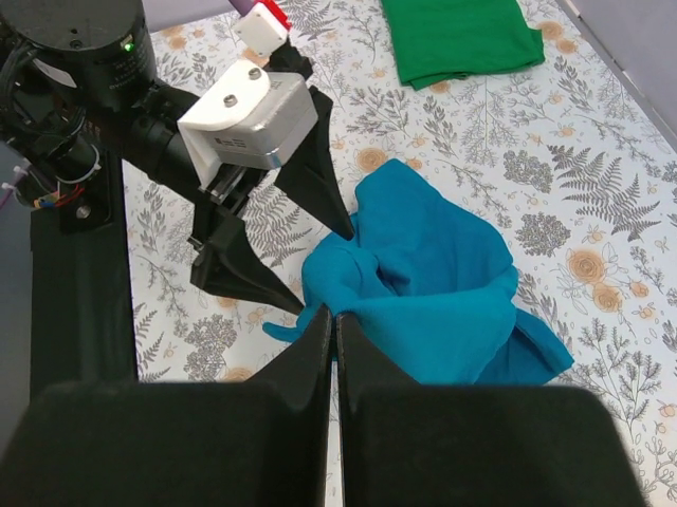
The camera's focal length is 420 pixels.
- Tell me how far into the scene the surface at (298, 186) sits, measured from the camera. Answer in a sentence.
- It's 32.0 cm away.
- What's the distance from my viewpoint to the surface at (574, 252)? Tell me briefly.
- Looks like 47.7 cm.
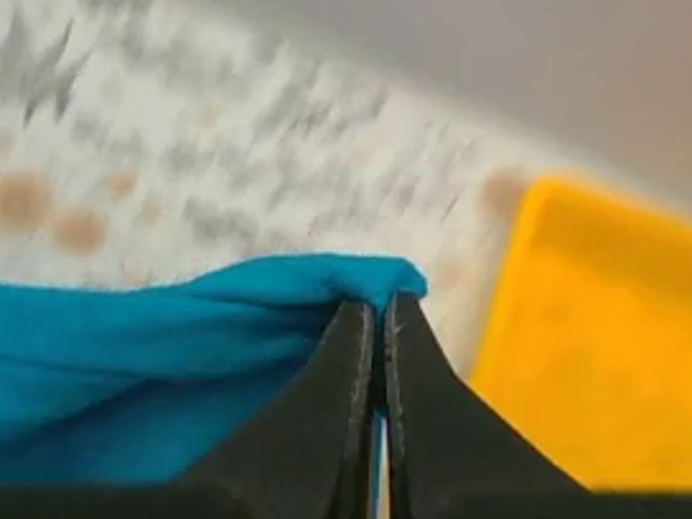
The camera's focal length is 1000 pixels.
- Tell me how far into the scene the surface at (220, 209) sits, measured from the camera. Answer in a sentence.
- It's 58.9 cm away.
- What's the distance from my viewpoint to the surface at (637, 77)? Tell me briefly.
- Looks like 57.0 cm.
